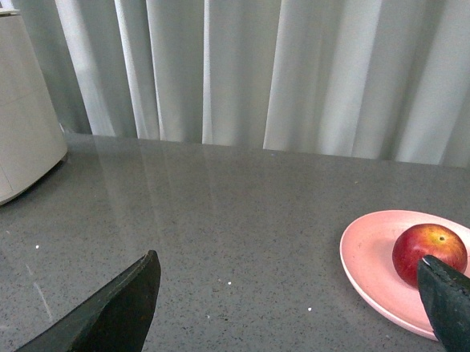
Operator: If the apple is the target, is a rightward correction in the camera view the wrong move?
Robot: No
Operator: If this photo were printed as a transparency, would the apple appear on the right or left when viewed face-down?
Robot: Left
